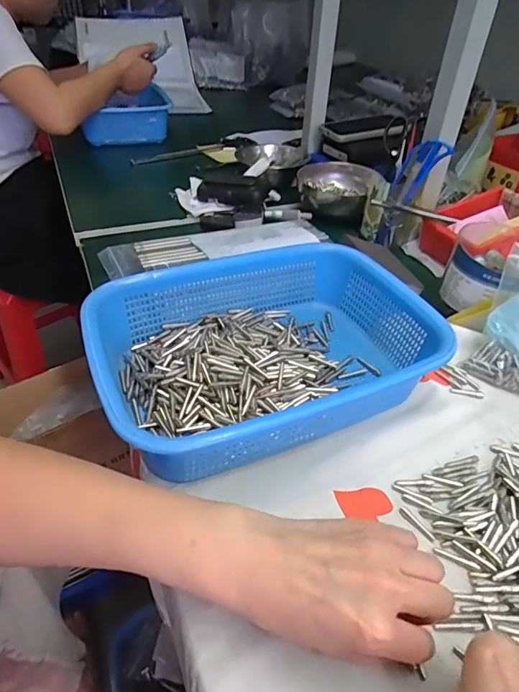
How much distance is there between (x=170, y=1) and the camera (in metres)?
1.784

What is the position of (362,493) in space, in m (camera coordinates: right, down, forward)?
(0.078, 0.112, 0.338)

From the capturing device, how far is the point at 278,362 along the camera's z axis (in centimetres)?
41.1

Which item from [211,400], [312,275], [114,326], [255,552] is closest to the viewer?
[255,552]

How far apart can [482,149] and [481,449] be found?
0.501 metres

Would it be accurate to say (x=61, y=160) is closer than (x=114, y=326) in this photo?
No

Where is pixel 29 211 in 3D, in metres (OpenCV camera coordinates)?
(-0.492, -0.287, 0.956)

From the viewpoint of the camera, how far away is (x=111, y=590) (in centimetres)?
92.2

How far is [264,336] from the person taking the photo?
0.440 m

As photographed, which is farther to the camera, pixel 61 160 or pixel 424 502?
pixel 61 160

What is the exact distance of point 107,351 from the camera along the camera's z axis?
405mm

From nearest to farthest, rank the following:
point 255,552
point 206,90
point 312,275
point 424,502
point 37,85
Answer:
1. point 255,552
2. point 424,502
3. point 312,275
4. point 37,85
5. point 206,90

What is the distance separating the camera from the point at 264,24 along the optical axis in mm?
1378

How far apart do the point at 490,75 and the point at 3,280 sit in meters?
1.187

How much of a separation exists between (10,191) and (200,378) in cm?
79.3

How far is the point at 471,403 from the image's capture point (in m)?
0.412

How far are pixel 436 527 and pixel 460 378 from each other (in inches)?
6.58

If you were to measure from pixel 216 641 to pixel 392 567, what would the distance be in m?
0.114

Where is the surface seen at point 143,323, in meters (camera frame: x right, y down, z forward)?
(-0.114, -0.022, 0.438)

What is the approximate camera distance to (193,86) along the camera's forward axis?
4.410 ft

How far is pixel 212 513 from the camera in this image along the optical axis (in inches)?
9.66

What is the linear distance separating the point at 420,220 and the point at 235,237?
0.833 feet

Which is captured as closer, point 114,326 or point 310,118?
point 114,326
